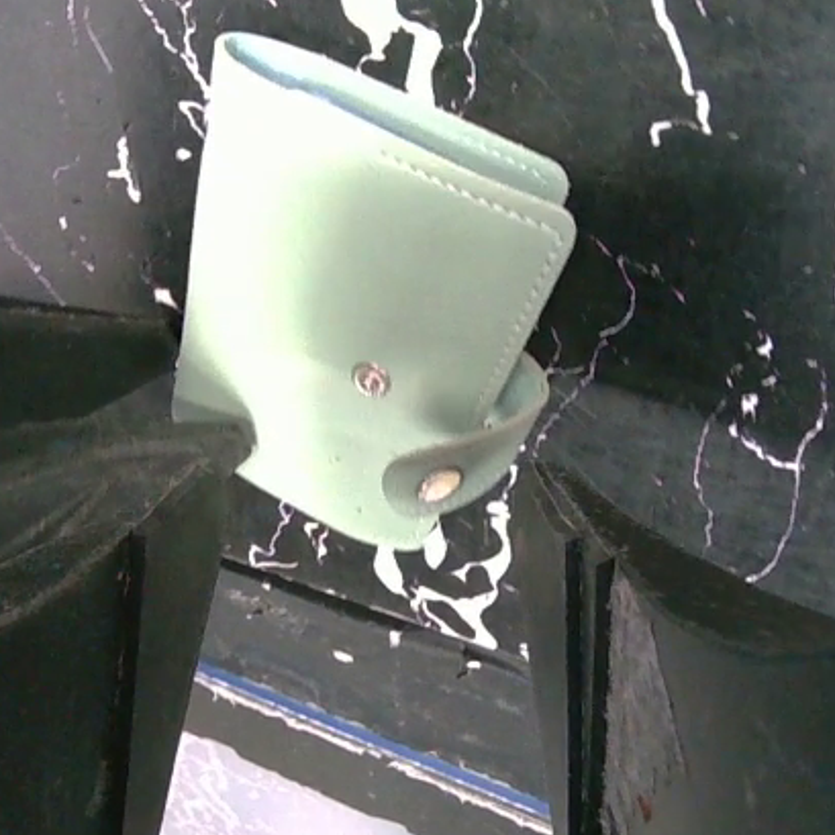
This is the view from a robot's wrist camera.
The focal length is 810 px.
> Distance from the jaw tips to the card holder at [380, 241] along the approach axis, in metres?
Around 0.037 metres.
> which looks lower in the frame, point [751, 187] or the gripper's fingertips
The gripper's fingertips.
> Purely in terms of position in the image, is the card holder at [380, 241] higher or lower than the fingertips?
Higher.
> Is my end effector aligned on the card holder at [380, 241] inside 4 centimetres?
Yes.
